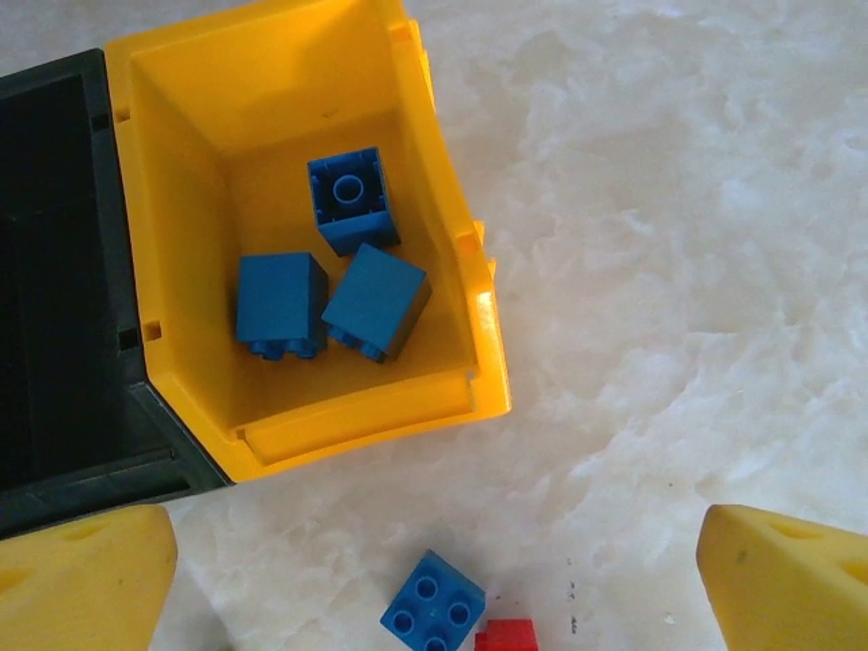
Using clock directions with 12 straight ahead, is the smooth yellow-orange open-topped plastic bin located at (231, 98) nearer 3 o'clock or 9 o'clock for someone in front of the camera facing it?
Answer: 3 o'clock
Would tapping the smooth yellow-orange open-topped plastic bin located at (231, 98) from the right move it closer to the middle of the image?
Answer: No
